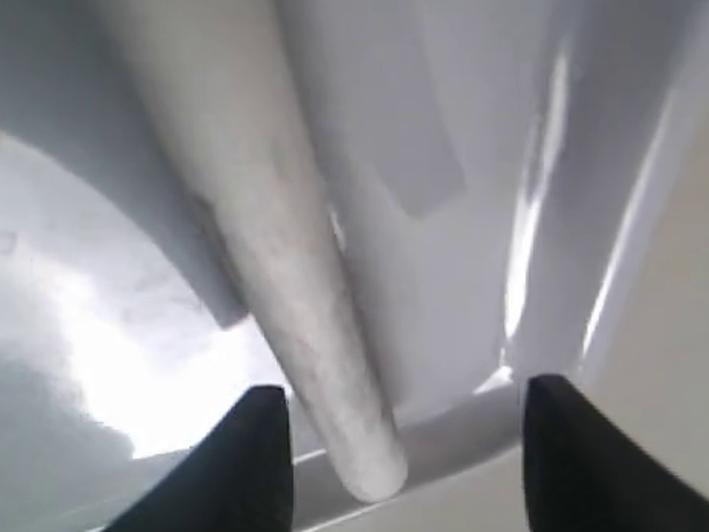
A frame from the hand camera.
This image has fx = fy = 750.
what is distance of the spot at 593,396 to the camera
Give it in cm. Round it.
Looks like 20 cm.
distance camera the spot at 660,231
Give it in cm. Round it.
Its depth is about 14 cm.
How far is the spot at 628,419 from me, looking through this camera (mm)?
The camera is 222 mm from the spot at 628,419.
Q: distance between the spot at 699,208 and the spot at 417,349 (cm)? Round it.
Just about 6 cm.
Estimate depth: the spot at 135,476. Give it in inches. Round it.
About 6 in from the camera.
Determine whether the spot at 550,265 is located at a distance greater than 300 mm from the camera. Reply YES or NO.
NO
